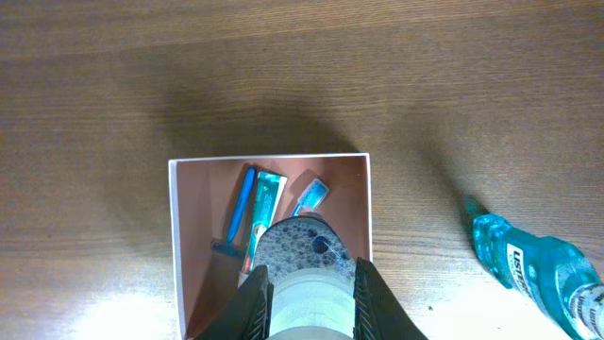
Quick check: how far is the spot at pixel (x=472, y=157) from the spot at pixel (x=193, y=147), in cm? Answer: about 33.5 centimetres
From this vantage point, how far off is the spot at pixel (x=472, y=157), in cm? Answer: about 34.7 centimetres
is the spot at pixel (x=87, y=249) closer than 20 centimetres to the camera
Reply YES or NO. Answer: NO
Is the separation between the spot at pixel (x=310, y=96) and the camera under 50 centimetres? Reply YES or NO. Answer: YES
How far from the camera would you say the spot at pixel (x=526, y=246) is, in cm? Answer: about 25.2 centimetres
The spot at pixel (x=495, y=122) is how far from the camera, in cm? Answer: about 34.2 centimetres
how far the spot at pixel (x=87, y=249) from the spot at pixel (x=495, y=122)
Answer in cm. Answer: about 54.5 centimetres
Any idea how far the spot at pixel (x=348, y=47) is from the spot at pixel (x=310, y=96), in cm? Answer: about 7.2 centimetres
